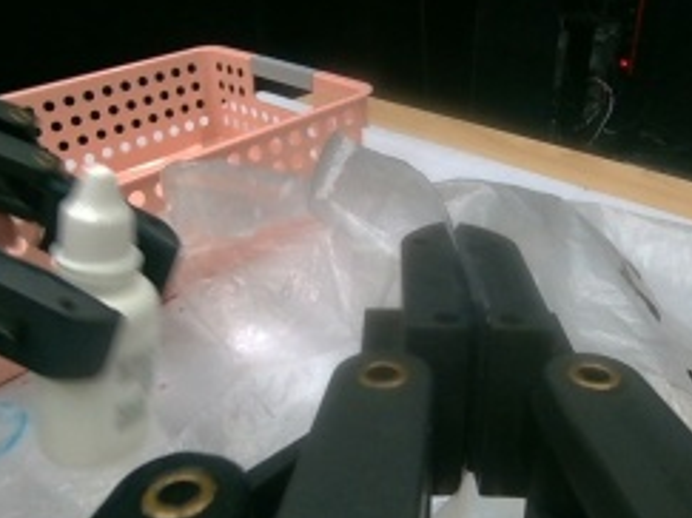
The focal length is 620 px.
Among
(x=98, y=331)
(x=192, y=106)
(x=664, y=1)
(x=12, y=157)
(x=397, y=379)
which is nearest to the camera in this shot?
(x=397, y=379)

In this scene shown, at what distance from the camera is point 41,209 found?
0.181 metres

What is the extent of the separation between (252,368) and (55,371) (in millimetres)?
164

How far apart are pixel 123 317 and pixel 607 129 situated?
1.979 metres

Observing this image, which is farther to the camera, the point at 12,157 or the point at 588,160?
the point at 588,160

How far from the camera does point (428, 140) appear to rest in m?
0.571

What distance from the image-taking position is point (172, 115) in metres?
0.545

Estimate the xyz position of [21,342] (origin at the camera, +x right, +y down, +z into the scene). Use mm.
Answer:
(-73, 19, 146)

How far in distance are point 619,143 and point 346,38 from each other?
3.147ft

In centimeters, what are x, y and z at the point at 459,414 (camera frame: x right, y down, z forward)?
(1.5, 2.0, 8.0)

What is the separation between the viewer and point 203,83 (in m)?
0.546

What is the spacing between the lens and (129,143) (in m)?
0.524

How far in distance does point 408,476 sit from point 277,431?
0.746ft

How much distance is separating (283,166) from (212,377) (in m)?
0.143

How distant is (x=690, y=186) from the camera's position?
45.7 cm

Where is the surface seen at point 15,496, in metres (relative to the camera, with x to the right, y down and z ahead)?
(-0.134, 0.097, 0.264)

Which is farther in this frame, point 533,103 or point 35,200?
point 533,103

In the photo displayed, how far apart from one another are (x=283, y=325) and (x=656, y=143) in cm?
179.9

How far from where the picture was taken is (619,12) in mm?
1780

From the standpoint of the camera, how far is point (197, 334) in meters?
0.332

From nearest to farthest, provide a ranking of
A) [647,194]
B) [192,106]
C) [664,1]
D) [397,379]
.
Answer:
[397,379], [647,194], [192,106], [664,1]

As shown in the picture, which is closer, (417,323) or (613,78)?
(417,323)

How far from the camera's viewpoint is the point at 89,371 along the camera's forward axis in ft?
0.496
